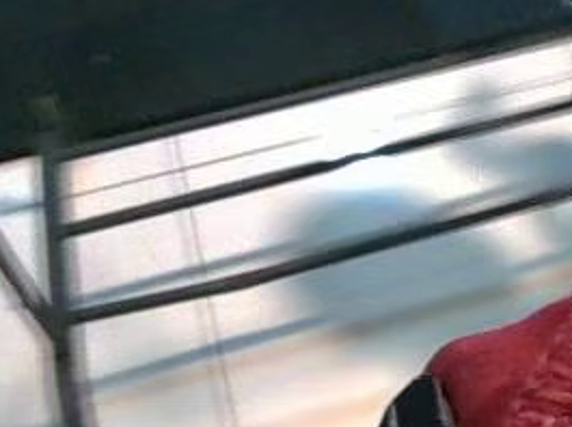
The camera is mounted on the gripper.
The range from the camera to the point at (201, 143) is 1.198 m.
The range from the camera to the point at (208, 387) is 0.964 m.
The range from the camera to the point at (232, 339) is 0.998 m.
